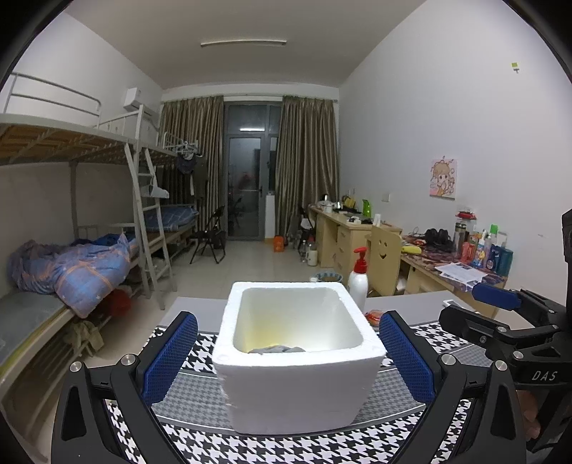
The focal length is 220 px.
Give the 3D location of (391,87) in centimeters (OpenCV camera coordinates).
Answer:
(114.8, -179.3, 175.1)

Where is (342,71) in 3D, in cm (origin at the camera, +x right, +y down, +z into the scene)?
(90.7, -294.8, 269.7)

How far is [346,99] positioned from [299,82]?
3.120ft

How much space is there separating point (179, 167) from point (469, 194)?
10.135 feet

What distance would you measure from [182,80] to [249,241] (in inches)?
134.65

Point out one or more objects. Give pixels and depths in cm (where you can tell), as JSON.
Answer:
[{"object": "white pump bottle", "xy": [358, 282], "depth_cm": 42.3}, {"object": "grey soft cloth", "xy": [277, 350]}, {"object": "houndstooth cloth", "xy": [286, 446]}, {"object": "white foam box", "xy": [297, 357], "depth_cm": 18.8}]

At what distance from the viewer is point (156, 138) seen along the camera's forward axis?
125.72 inches

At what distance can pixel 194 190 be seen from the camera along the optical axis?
3189 millimetres

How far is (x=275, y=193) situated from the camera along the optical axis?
148.87 inches

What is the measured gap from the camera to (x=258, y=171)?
149.66 inches

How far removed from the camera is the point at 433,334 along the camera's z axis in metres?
0.43

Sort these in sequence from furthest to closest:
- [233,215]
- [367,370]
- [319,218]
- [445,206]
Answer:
[233,215], [319,218], [445,206], [367,370]

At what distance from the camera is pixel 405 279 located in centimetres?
114.9

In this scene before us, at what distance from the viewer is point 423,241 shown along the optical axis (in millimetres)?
1335

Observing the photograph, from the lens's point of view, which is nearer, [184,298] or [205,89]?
[184,298]

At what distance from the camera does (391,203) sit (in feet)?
6.99

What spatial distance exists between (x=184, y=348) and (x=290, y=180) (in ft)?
12.56

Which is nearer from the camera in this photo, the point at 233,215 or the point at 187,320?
the point at 187,320
